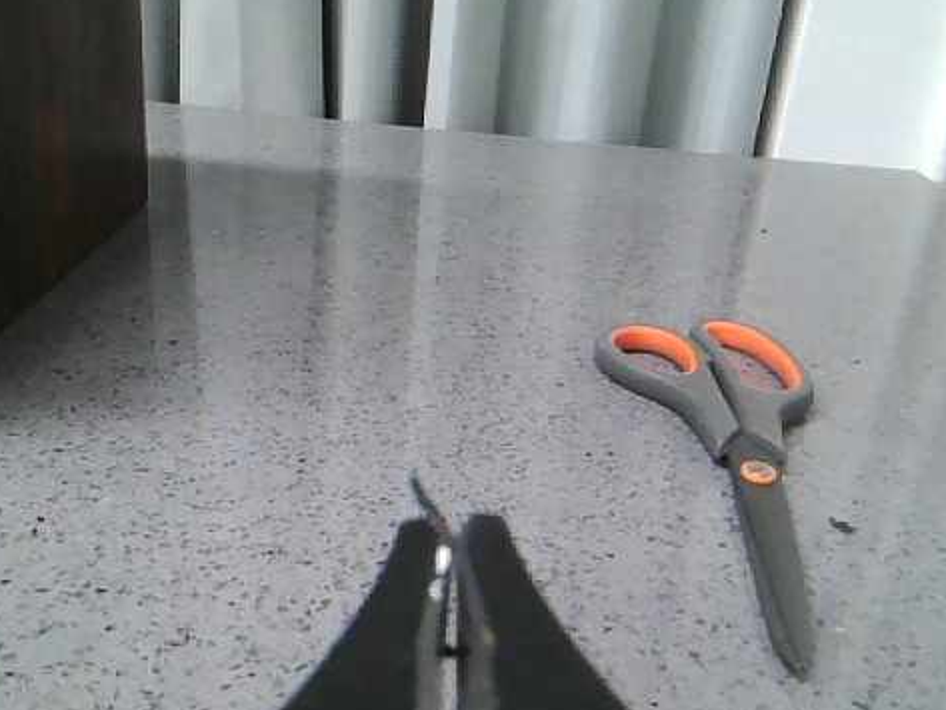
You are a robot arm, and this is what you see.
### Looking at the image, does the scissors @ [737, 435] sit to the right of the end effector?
yes

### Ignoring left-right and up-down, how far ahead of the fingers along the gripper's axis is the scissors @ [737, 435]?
19.1 centimeters

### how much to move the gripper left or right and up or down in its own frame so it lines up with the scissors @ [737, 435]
9.4 centimeters right, 7.9 centimeters down

